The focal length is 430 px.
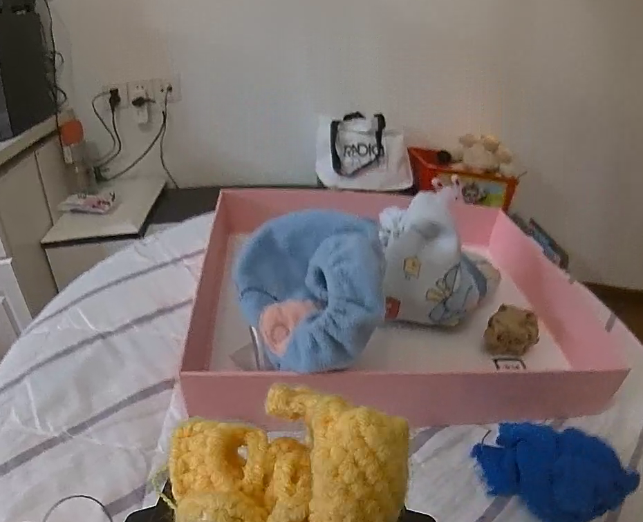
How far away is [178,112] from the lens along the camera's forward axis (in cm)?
134.6

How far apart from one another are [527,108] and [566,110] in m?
0.190

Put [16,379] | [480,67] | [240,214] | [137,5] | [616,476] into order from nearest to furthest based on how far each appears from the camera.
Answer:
[616,476]
[16,379]
[240,214]
[137,5]
[480,67]

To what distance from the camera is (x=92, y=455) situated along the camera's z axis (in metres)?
0.219

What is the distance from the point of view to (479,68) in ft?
4.460

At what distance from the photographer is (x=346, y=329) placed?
0.721ft

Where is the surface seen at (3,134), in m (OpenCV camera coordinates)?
(-0.886, -0.432, 0.983)

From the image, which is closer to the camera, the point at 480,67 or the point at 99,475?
the point at 99,475

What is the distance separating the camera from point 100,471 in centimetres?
21.0

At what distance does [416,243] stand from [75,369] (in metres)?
0.274

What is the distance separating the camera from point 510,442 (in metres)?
0.221

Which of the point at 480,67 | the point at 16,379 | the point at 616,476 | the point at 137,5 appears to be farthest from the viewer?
the point at 480,67

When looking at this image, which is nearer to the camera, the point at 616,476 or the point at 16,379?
the point at 616,476

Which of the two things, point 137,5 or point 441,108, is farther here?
point 441,108

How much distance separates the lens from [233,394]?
0.770 feet

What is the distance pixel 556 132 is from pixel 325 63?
91.8 centimetres

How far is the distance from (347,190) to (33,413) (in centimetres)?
124.9

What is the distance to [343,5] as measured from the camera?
3.998 ft

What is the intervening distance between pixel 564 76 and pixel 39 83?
1.801m

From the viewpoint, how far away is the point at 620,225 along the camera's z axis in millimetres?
1752

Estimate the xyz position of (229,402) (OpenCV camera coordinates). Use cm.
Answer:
(-5.3, 8.2, 23.9)

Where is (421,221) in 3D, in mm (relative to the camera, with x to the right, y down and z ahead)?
(75, -31, 323)

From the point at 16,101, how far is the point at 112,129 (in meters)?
0.380
